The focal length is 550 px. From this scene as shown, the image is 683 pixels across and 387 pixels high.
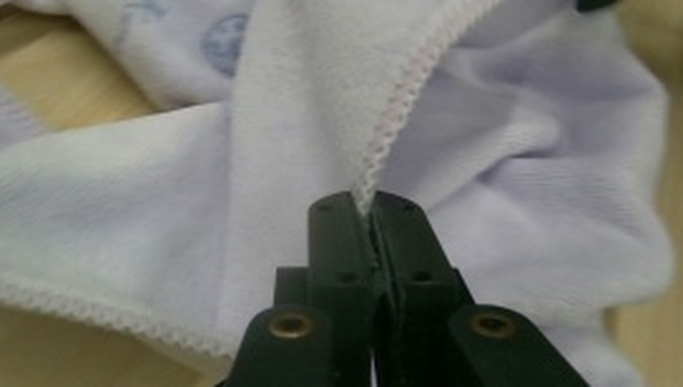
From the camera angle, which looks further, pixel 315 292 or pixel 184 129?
pixel 184 129

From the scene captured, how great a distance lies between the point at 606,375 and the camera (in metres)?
0.141

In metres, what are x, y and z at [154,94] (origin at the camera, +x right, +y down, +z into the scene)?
(-0.068, -0.036, 0.194)

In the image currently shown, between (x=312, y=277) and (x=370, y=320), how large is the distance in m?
0.010

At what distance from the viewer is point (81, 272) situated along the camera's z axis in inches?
4.89

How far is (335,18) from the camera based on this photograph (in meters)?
0.147

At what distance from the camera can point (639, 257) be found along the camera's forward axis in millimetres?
144

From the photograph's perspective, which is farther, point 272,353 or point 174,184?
point 174,184

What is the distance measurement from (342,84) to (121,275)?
7.2 centimetres

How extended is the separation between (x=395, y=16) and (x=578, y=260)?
81 millimetres

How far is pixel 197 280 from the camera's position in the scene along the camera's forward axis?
14.3 cm

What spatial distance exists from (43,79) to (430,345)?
0.174 meters

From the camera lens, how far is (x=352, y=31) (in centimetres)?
14.0

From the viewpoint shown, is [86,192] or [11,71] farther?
[11,71]

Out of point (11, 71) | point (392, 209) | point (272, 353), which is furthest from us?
point (11, 71)

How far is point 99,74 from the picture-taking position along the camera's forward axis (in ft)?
0.651

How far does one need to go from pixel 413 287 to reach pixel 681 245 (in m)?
0.196

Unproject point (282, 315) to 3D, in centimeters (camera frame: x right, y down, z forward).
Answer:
(-0.8, 1.6, 7.2)

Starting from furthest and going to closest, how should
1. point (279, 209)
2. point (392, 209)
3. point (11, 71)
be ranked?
1. point (11, 71)
2. point (279, 209)
3. point (392, 209)

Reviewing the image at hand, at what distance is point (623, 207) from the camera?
155 mm

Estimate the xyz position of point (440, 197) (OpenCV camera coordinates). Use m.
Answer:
(0.029, 0.001, 0.163)

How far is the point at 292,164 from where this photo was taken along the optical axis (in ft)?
0.461

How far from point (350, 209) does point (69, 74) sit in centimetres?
14.5
